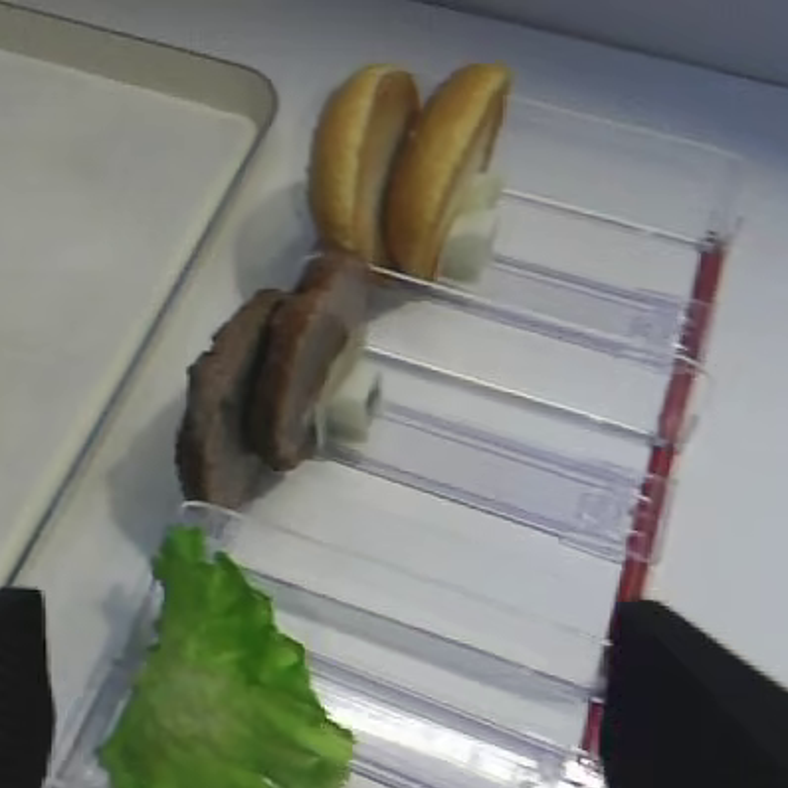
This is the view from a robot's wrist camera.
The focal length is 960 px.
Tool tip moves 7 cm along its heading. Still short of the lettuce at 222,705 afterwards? Yes.
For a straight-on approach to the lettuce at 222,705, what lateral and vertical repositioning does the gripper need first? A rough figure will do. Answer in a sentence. Translate 4 cm left and 12 cm down.
